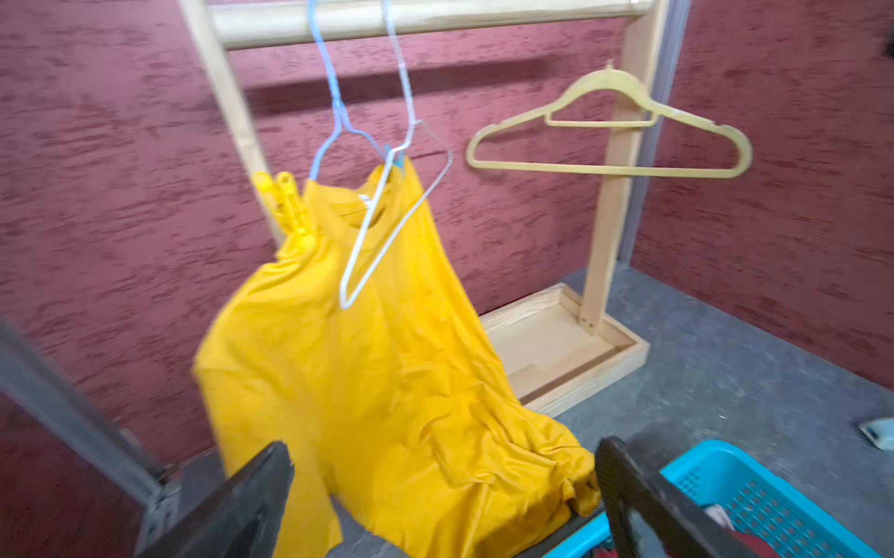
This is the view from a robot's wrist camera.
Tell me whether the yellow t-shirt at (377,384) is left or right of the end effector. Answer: left
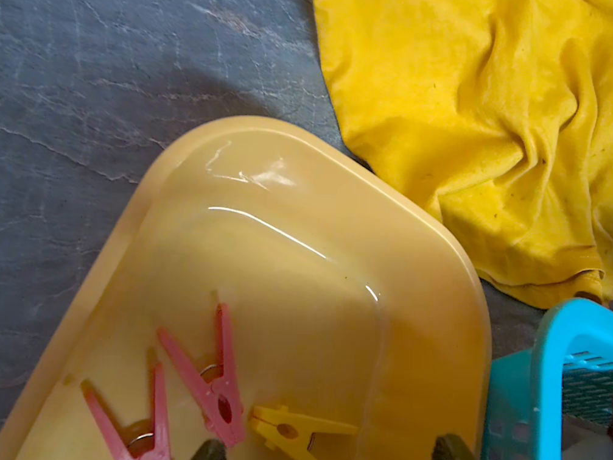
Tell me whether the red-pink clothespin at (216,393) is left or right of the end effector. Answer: left
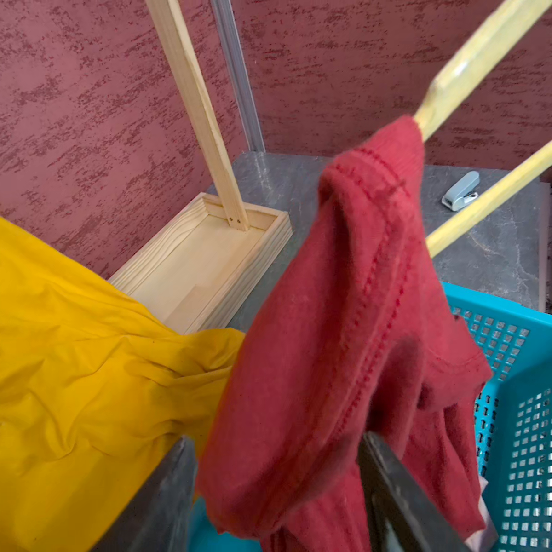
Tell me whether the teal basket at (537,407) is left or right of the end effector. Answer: right
